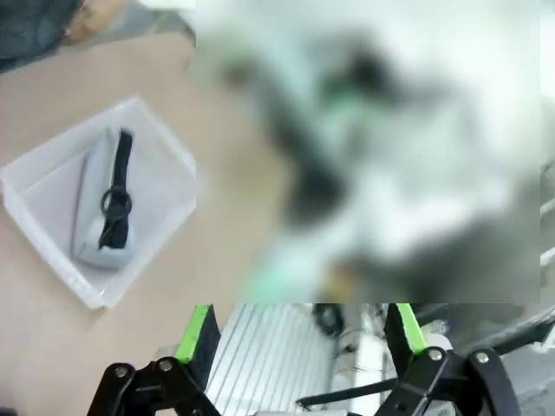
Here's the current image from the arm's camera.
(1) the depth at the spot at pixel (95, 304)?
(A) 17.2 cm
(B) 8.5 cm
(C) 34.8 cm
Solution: C
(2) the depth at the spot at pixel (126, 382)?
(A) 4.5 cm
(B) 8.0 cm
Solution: B
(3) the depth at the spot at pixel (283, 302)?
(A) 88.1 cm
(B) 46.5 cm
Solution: A
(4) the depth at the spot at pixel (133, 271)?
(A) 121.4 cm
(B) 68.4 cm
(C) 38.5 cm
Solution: C
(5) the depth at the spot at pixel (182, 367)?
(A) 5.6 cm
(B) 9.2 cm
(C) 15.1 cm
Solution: B
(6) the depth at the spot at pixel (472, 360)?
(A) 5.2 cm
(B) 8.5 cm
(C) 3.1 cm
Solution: B
